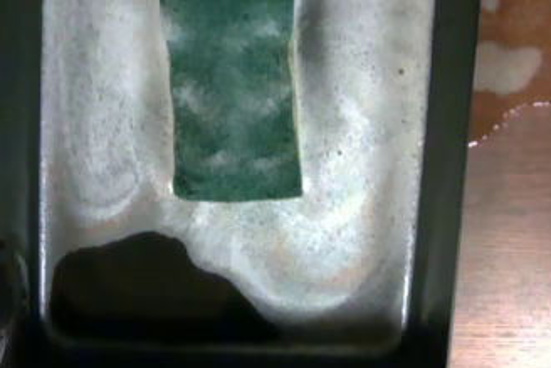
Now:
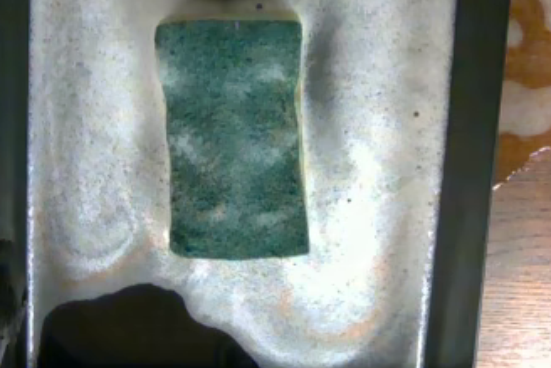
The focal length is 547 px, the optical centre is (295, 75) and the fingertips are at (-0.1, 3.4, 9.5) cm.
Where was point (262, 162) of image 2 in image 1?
[258, 111]
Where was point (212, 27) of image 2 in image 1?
out of view
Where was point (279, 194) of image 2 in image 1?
[274, 141]
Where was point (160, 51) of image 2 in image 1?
[164, 9]
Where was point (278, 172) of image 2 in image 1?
[273, 121]
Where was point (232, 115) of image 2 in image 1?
[231, 67]
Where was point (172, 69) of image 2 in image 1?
[175, 25]
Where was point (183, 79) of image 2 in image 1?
[186, 35]
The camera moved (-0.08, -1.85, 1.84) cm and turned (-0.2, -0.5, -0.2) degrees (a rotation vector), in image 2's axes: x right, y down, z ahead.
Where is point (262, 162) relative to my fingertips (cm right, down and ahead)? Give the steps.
In image 1: (258, 111)
Lens distortion: small
Corrected for the turn = (258, 111) rotated by (0.2, 0.5, 0.2) degrees = (263, 109)
Parallax in y = 109 - 162 = -53 px
Pixels from centre = 109 - 75 = 34 px
Depth = (focal length * move down - pixels from centre * move ahead) / parallax = (547 * (-1.85) - 34 * 1.84) / (-53) = (-1011.95 - 62.56) / (-53) = -1074.51 / (-53) = 20.3 cm
Right of the camera = (x - centre x) * depth / focal length = (262 - 295) * 20.3 / 547 = -1.2 cm
Down from the camera = (y - centre y) * depth / focal length = (162 - 75) * 20.3 / 547 = 3.2 cm
From the fingertips = (right, down, depth) - fingertips = (-1.2, 3.2, 20.3) - (-0.1, 3.4, 9.5) = (-1.1, -0.2, 10.8) cm
Between the fingers? no
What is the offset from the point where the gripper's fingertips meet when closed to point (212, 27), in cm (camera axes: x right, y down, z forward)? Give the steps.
In image 1: out of view, so can't triangulate
Depth ~ 19.6 cm
Right of the camera = (x - centre x) * depth / focal length = (212 - 295) * 19.6 / 547 = -3.0 cm
Down from the camera = (y - centre y) * depth / focal length = (27 - 75) * 19.6 / 547 = -1.7 cm
From the fingertips = (right, down, depth) - fingertips = (-3.0, -1.7, 19.6) - (-0.1, 3.4, 9.5) = (-2.9, -5.1, 10.1) cm
Between the fingers? no
